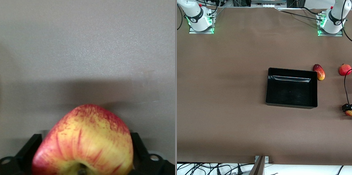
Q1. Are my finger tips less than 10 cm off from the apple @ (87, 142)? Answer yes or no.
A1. Yes.

